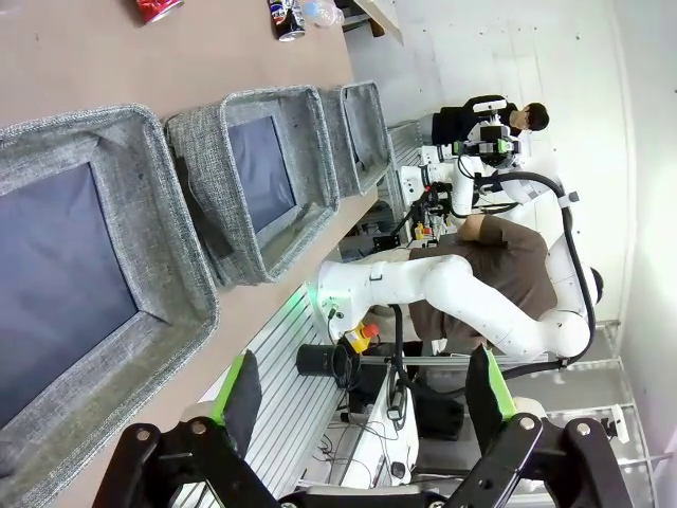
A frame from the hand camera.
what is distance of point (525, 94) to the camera 282 cm.
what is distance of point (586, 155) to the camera 282 cm.
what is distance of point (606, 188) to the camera 286 cm.
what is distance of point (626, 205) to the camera 283 cm.
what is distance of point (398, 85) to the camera 320 cm.
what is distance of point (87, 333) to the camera 29 cm.
